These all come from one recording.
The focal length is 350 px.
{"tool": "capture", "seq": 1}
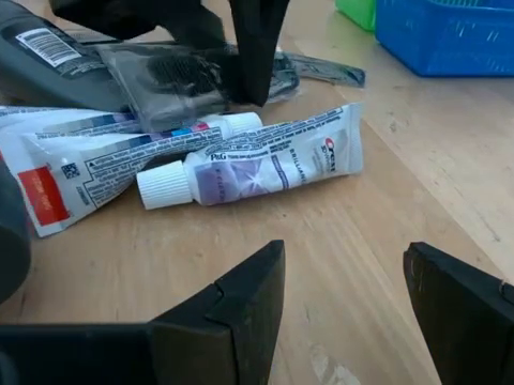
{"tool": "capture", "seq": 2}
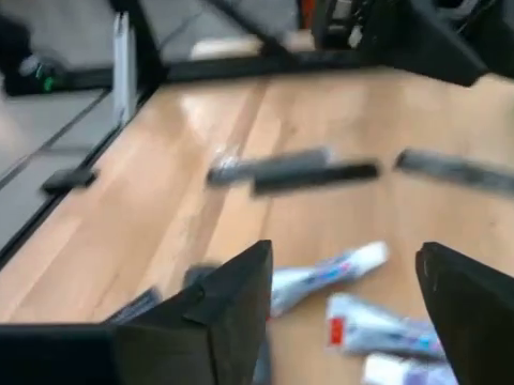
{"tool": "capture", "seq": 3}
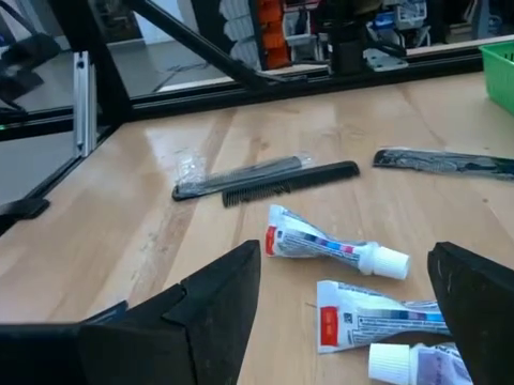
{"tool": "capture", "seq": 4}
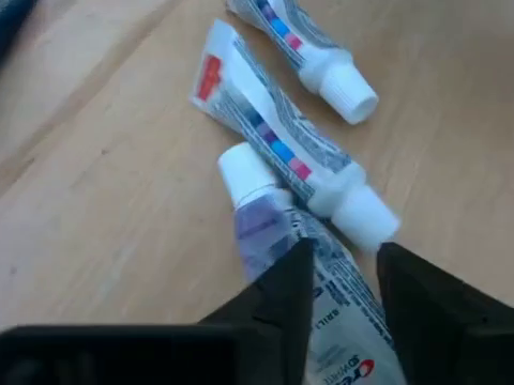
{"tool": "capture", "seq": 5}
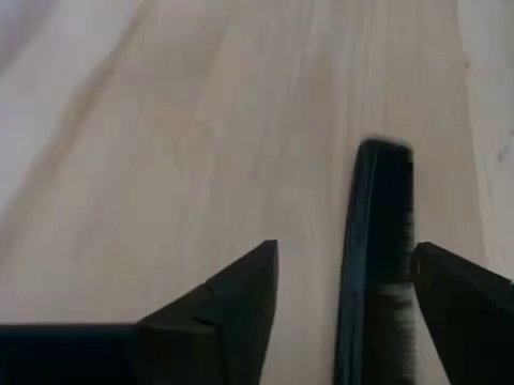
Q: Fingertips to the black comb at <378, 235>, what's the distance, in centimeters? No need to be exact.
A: about 4 centimeters
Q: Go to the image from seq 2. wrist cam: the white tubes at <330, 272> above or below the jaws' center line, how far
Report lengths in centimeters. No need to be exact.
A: 7 centimeters down
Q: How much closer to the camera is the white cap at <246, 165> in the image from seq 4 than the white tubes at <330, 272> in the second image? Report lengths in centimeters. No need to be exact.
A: 13 centimeters
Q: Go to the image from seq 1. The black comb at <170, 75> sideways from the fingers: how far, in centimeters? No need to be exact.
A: 8 centimeters to the left
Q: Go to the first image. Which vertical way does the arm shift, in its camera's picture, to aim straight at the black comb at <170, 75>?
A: up
